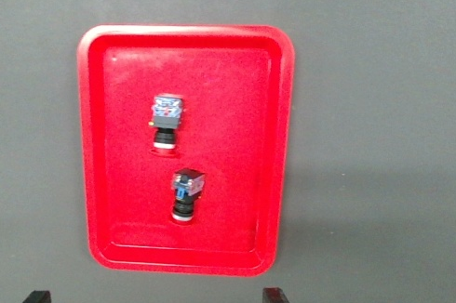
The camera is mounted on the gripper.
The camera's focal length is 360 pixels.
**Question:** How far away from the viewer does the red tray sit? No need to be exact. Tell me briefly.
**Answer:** The red tray is at a depth of 46 cm.

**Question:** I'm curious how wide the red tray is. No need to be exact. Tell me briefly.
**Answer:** The real width of the red tray is roughly 27 cm.

